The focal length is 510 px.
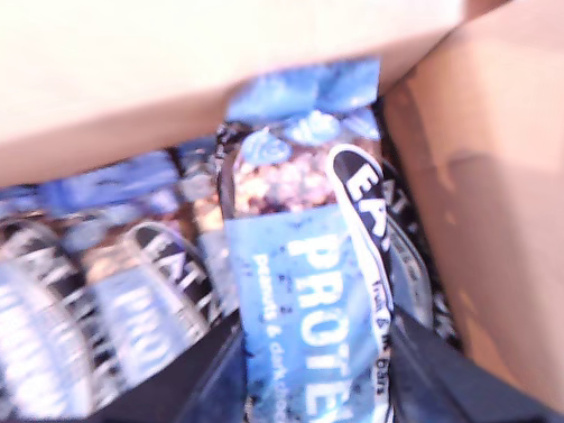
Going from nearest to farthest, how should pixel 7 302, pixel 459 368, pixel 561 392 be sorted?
pixel 459 368 < pixel 561 392 < pixel 7 302

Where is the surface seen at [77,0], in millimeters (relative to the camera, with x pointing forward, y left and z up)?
(100, 39, 41)

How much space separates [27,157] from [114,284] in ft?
0.198

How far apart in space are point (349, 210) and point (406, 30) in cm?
4.2

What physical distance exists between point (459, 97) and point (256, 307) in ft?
0.238

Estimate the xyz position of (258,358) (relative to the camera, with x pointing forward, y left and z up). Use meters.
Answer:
(0.105, 0.005, -0.030)

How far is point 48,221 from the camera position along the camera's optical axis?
17.8 cm

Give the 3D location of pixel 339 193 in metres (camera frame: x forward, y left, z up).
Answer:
(0.099, -0.011, 0.004)

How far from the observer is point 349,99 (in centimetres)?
10.6

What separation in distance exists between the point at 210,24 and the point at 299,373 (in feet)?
0.241

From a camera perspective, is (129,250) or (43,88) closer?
(43,88)

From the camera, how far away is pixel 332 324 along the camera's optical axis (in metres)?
0.101

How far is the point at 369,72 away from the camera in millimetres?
110

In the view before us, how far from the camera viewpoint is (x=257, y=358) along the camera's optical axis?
0.105 metres

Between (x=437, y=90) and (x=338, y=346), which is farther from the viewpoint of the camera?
(x=437, y=90)

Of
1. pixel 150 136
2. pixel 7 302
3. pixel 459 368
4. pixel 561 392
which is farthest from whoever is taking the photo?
pixel 7 302

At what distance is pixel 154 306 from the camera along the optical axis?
0.583 ft

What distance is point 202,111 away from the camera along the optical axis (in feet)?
0.435

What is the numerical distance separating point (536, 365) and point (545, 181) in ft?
0.175

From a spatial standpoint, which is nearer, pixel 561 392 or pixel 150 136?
pixel 561 392

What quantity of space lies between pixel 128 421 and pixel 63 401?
11.6 cm

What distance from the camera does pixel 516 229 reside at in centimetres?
12.4

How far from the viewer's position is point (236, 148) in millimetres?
103
